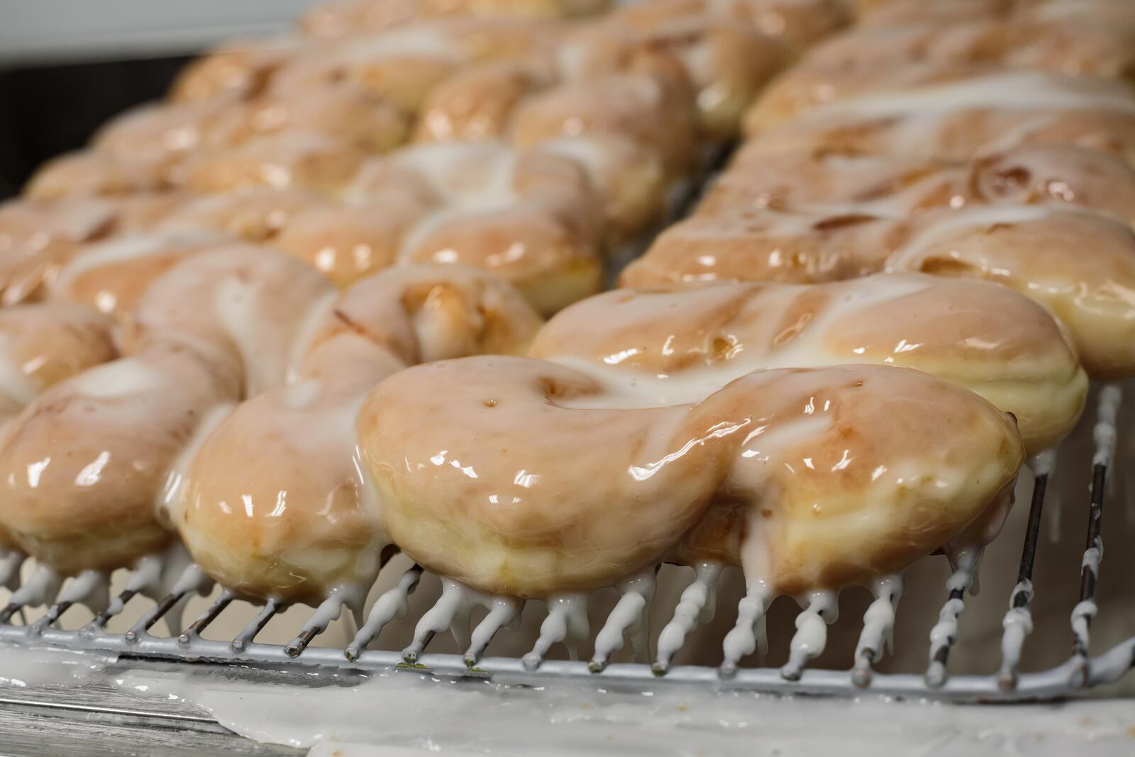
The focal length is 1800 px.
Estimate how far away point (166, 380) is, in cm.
37.6
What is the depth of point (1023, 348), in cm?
33.6
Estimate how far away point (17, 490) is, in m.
0.357
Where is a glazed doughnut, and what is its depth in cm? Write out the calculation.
Position in the image: (681, 470)
Endpoints: (372, 475), (1017, 466)
Size in pixels = √((1017 − 372)² + (475 − 466)²) = 645 px
Actual size ≈ 11.5 cm
Distance from the camera = focal length × actual size / size in pixels = 1800 × 11.5 / 645 = 32.1 cm
